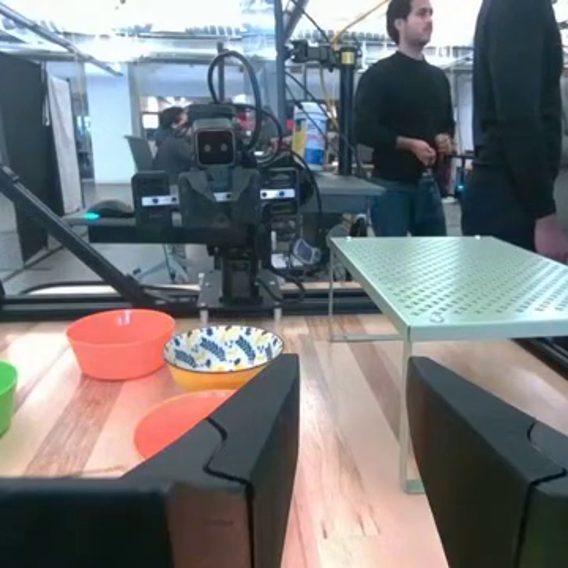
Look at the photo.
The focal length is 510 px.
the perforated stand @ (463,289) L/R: Right
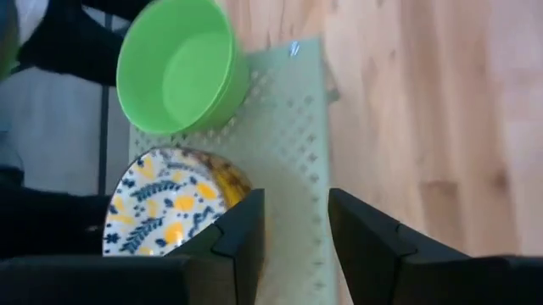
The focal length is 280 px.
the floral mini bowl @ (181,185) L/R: Left
